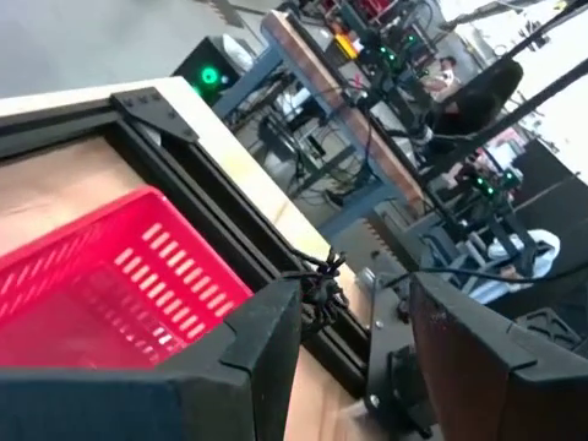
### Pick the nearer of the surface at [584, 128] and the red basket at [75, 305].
The red basket at [75, 305].

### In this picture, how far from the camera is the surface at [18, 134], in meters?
0.240 meters.

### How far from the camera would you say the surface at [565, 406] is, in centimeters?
4.6 centimeters.

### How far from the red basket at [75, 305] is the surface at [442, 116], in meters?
1.502 meters.

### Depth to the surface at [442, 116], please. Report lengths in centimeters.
148.1 centimeters.

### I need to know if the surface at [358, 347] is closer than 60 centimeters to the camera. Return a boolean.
True

